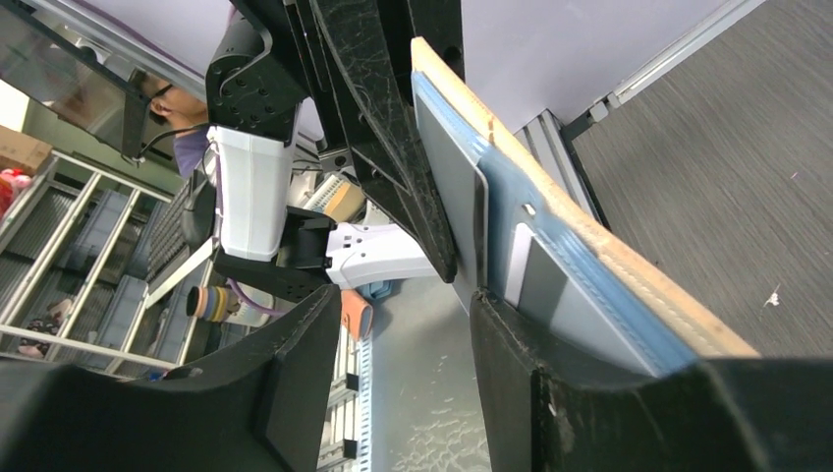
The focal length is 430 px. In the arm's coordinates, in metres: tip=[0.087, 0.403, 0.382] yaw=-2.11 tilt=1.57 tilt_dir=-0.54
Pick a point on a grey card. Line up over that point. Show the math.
Grey card: at (447, 187)
Going straight down, the gripper lands at: (740, 462)
Offset right in the image ≈ 0.031 m (measured in the arm's xy plane; from this camera angle, the point appears left of the landing spot)
Offset up in the image ≈ 0.024 m
Image right, in the arm's axes = (cos(yaw), sin(yaw)) = (cos(-2.11), sin(-2.11)) = (-0.513, -0.858)
Image up, in the arm's axes = (-sin(yaw), cos(yaw)) = (0.858, -0.513)
Move = offset right × image right + offset up × image up = 0.031 × (-0.513, -0.858) + 0.024 × (0.858, -0.513) = (0.005, -0.039) m
Goal = tip + move = (0.087, 0.403) + (0.005, -0.039) = (0.092, 0.364) m
Length of the move = √(0.005² + (-0.039)²) = 0.039 m
Lined up before moving (within 0.02 m)? 0.039 ≥ 0.02, so no
